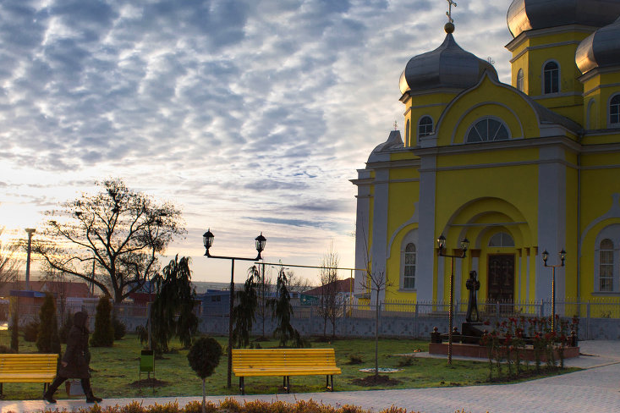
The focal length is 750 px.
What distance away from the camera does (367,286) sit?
3199 centimetres

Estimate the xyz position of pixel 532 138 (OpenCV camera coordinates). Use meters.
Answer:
(7.96, -2.44, 26.29)

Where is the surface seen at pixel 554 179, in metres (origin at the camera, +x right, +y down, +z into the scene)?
(8.63, -0.94, 25.90)

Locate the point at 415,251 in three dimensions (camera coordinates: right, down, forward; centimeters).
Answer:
(443, 189, 3116)

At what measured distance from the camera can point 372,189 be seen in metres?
34.6

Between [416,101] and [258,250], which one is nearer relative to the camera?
[258,250]

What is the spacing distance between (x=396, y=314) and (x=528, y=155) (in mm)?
7464

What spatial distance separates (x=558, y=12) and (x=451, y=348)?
698 inches

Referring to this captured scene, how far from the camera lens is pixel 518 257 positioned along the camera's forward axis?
91.6 feet

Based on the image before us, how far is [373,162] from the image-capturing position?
1299 inches

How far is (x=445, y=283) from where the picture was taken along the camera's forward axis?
93.1ft

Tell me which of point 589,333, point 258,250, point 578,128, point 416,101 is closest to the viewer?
point 258,250

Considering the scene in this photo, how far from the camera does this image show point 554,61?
30347 millimetres

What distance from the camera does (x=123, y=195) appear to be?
3692 cm

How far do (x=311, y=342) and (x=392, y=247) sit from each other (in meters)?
8.91

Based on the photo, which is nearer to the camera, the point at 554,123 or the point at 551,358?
the point at 551,358

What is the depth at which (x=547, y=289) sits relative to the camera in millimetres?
25589

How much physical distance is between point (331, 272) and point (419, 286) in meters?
7.37

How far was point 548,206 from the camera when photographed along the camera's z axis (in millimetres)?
25959

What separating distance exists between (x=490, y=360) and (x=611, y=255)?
12.9m

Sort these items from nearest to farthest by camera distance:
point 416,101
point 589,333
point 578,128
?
point 589,333 → point 578,128 → point 416,101

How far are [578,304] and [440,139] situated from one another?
8366mm

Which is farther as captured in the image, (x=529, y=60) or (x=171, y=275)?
(x=529, y=60)
